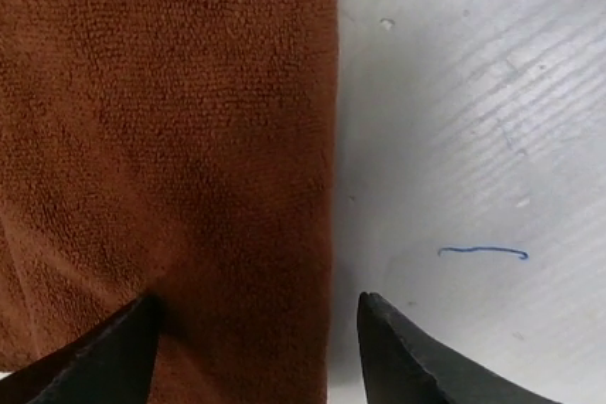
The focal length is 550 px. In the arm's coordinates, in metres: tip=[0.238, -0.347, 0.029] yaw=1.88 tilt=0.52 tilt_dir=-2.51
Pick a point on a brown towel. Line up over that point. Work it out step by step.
Brown towel: pixel (84, 57)
Going straight down, the gripper lands at: (259, 302)
Offset right in the image ≈ -0.029 m
Offset up in the image ≈ 0.065 m
Image right, in the arm's axes = (cos(yaw), sin(yaw)) = (cos(1.88), sin(1.88)) = (-0.304, 0.953)
Image up, in the arm's axes = (-sin(yaw), cos(yaw)) = (-0.953, -0.304)
Move = offset right × image right + offset up × image up = -0.029 × (-0.304, 0.953) + 0.065 × (-0.953, -0.304) = (-0.053, -0.047) m
Target = tip + move = (0.238, -0.347) + (-0.053, -0.047) = (0.185, -0.394) m
Distance to move = √((-0.053)² + (-0.047)²) = 0.071 m
Lined up before the move (within 0.02 m)? 0.071 ≥ 0.02, so no
